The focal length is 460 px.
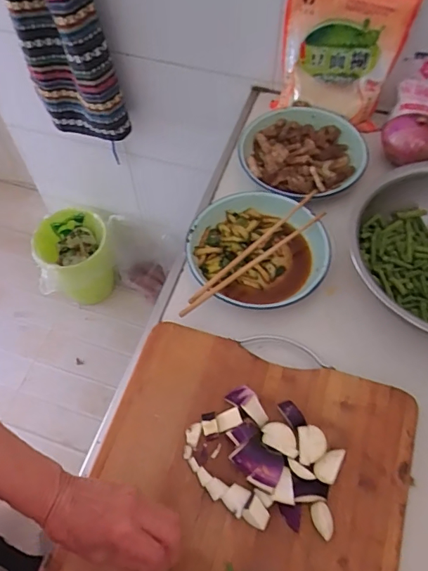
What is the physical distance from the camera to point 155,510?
0.402 metres

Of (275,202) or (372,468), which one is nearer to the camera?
(372,468)

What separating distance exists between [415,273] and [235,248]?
0.771ft

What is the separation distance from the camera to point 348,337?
59.6 cm

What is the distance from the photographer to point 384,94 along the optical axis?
2.450ft

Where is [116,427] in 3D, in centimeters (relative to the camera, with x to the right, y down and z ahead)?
(-11.1, 16.1, 51.1)

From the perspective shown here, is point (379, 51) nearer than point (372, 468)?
No

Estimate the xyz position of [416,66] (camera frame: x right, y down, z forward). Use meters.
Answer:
(0.299, -0.323, 0.711)

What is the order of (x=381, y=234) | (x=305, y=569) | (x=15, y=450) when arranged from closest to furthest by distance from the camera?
(x=15, y=450)
(x=305, y=569)
(x=381, y=234)

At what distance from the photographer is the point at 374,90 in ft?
2.366

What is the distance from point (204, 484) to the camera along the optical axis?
469 millimetres

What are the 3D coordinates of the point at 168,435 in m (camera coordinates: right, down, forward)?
(-0.050, 0.165, 0.495)

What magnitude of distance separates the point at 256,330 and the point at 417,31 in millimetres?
494

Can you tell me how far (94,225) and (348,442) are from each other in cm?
98.6

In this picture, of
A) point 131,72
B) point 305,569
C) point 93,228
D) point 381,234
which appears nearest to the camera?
point 305,569

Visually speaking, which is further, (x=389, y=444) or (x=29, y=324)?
(x=29, y=324)

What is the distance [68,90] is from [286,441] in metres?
0.742

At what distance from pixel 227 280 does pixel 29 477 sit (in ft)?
1.049

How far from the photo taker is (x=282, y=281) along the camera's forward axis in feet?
2.027

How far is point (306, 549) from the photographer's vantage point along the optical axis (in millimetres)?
442

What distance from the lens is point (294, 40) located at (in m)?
0.711

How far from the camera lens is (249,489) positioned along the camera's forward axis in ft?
1.512

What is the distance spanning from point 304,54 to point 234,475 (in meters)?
0.601
